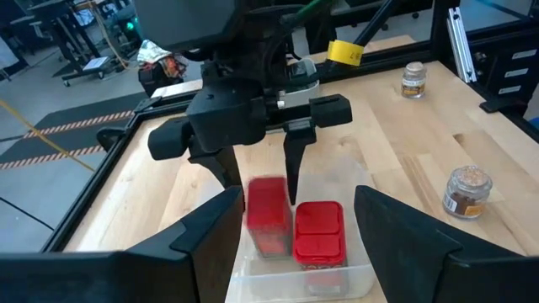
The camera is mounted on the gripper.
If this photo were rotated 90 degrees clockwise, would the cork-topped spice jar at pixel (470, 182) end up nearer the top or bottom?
bottom
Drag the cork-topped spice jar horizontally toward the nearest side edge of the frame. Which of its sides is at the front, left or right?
right
